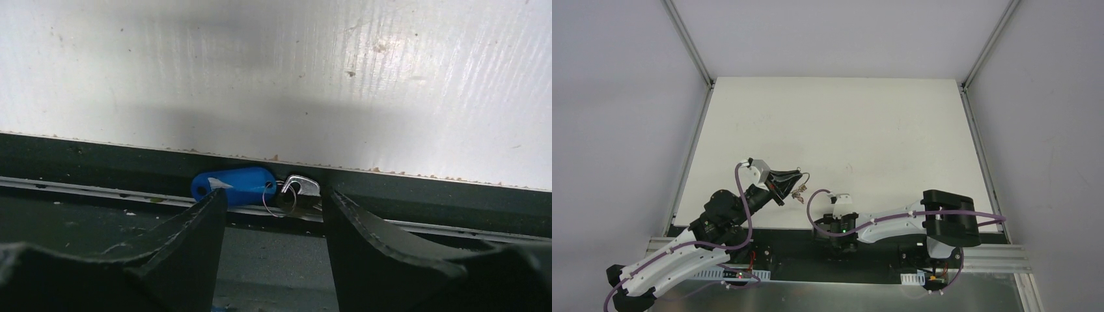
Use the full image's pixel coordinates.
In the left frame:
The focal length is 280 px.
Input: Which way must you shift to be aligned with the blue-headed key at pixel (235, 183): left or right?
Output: left
